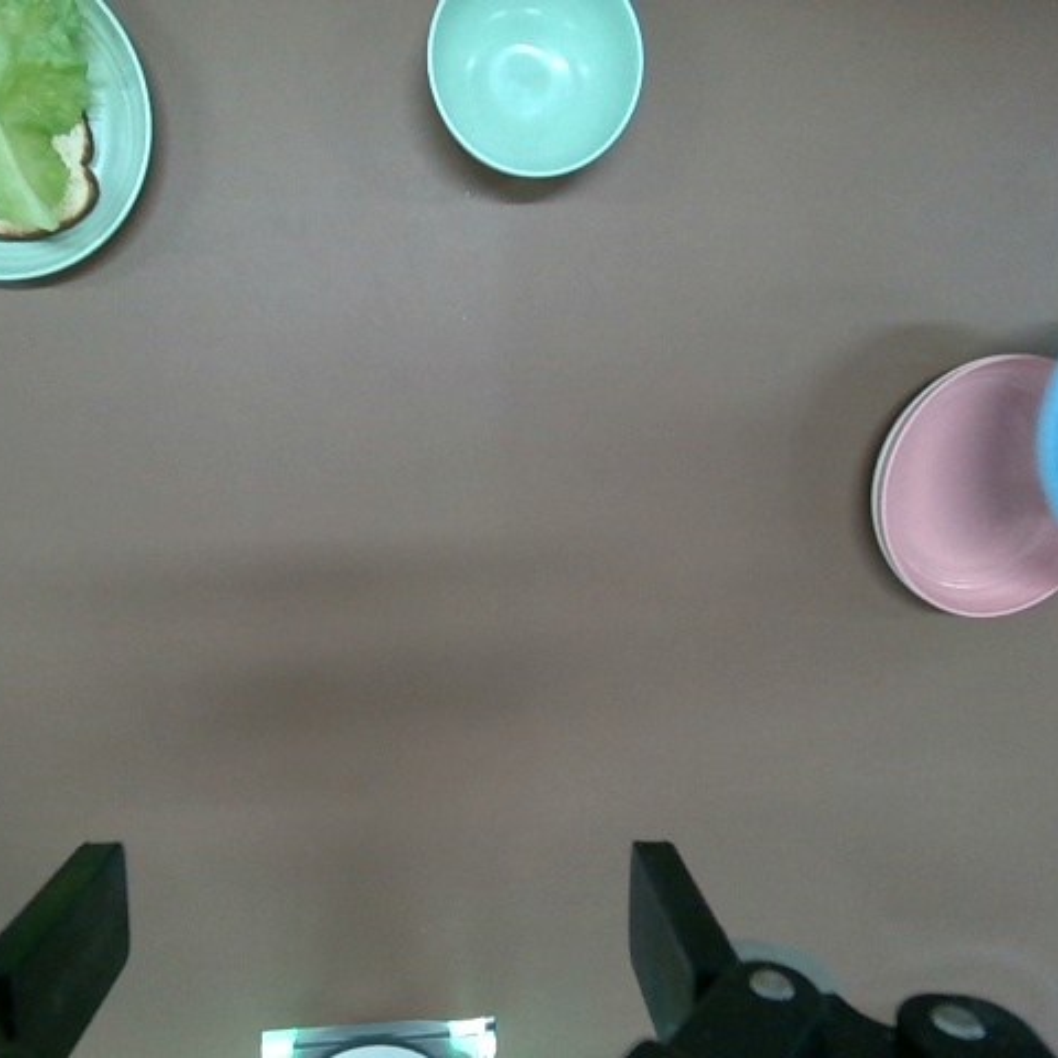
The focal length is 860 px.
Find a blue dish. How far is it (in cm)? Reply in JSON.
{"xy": [538, 78], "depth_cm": 56.1}
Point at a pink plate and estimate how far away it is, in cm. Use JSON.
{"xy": [968, 530], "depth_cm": 65.6}
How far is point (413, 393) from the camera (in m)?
0.607
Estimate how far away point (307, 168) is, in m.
0.572
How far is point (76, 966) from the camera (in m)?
0.129
